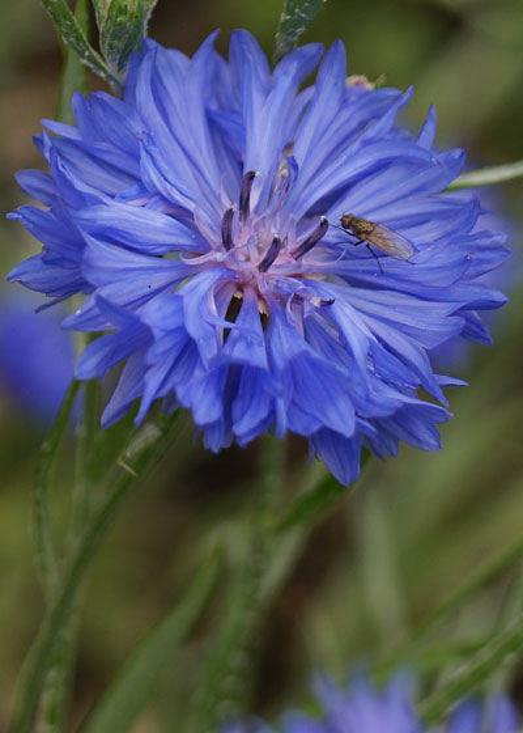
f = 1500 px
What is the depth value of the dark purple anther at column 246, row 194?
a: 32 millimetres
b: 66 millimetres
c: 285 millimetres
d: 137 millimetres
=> d
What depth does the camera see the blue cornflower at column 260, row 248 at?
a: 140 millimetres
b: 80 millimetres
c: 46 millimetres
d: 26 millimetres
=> a
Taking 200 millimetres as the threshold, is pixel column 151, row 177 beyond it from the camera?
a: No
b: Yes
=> a
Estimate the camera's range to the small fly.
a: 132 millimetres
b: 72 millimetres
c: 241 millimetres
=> a
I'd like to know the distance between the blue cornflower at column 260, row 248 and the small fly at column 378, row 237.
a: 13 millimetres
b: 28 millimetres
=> a
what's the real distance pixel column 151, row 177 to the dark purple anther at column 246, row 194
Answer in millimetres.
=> 13 millimetres
